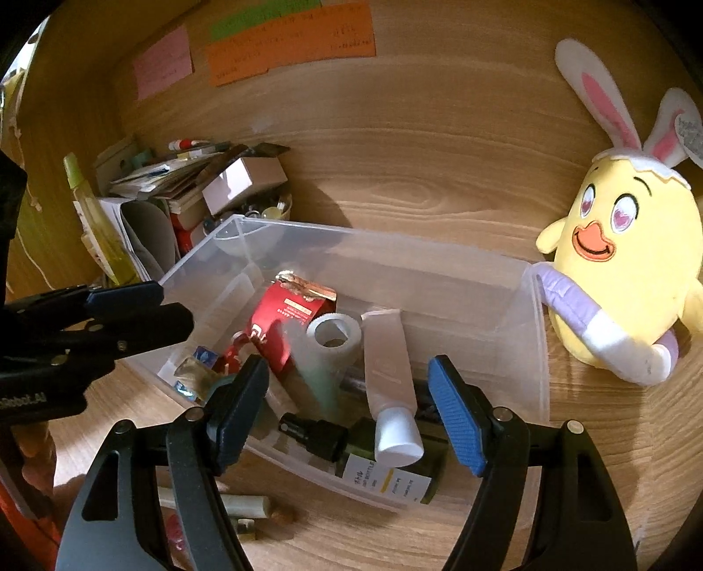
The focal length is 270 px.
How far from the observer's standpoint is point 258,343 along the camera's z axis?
0.668ft

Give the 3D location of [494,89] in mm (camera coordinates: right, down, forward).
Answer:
(132, -181, 165)

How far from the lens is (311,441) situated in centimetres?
13.4

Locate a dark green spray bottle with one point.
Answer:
[378, 461]

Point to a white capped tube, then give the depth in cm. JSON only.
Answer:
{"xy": [391, 386], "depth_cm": 13.7}

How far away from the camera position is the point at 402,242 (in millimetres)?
186

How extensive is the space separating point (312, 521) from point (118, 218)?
0.33 m

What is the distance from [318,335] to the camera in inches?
7.56

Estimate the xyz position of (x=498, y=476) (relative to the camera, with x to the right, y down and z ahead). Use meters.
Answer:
(0.037, 0.045, 0.047)

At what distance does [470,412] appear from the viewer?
0.240 feet

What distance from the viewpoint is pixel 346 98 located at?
22.0 cm

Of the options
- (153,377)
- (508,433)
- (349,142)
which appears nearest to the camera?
(508,433)

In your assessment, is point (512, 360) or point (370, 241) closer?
point (512, 360)

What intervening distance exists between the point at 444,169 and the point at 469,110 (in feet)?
0.22

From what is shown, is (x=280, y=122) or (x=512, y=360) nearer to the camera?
(x=512, y=360)

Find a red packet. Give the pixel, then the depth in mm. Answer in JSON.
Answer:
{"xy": [285, 316], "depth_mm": 206}

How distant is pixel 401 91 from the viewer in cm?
20.0

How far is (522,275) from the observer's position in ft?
0.53

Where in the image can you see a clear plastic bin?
[531, 351]

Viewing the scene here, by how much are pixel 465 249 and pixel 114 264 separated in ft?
1.33

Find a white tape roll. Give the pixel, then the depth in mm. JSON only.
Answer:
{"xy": [334, 336], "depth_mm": 198}

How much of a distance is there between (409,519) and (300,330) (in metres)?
0.15
